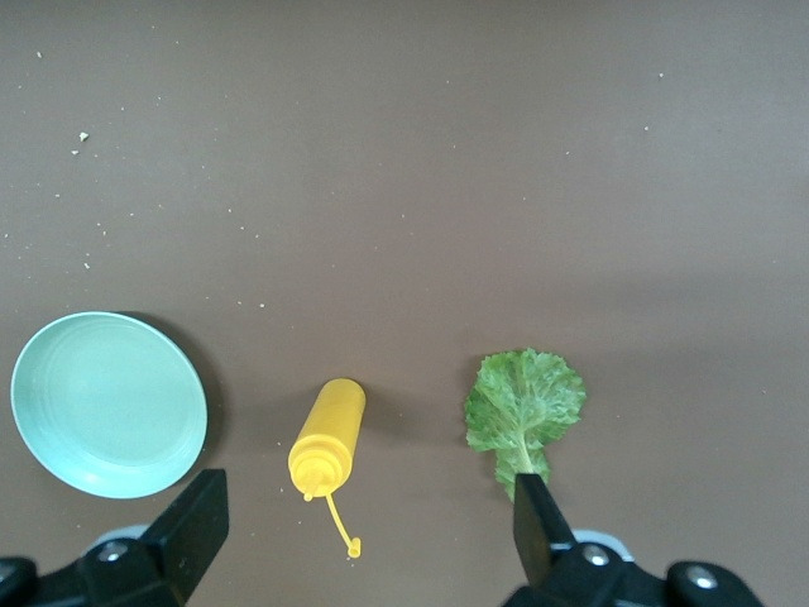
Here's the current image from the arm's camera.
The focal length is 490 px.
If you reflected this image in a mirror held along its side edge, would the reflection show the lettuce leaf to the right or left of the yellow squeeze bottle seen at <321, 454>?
left

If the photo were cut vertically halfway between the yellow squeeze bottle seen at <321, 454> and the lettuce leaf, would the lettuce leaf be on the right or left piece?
right

